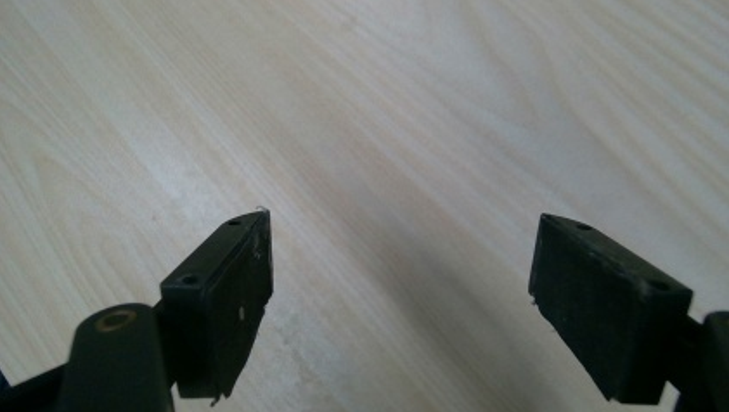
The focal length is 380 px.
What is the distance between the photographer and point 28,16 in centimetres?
18.1

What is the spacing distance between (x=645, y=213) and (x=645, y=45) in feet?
0.215

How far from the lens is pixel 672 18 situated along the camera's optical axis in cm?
14.5

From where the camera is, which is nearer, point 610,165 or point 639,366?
point 639,366

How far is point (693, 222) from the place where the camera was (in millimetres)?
136

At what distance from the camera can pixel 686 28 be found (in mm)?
144

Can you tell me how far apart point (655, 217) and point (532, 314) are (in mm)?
58

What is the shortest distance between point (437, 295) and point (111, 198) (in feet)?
0.483

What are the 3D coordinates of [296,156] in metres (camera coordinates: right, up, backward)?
(-0.028, 0.021, -0.158)

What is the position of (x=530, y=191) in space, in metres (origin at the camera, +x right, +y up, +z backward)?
(0.064, 0.006, -0.144)

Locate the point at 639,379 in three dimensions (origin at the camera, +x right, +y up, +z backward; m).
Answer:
(0.050, -0.032, -0.068)

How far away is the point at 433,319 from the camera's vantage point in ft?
0.472

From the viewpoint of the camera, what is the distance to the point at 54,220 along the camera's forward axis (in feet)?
0.551

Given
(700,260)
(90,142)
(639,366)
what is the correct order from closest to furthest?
(639,366) < (700,260) < (90,142)

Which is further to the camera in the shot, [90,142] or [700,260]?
[90,142]

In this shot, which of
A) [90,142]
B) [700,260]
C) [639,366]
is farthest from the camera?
[90,142]

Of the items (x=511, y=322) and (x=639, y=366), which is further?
(x=511, y=322)

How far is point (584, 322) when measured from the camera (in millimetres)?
78

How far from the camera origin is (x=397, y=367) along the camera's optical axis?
0.144 metres

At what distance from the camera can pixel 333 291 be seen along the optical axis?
0.492ft

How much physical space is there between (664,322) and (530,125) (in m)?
0.098

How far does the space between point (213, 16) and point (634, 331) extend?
0.190 m

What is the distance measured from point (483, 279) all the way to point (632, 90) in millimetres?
92
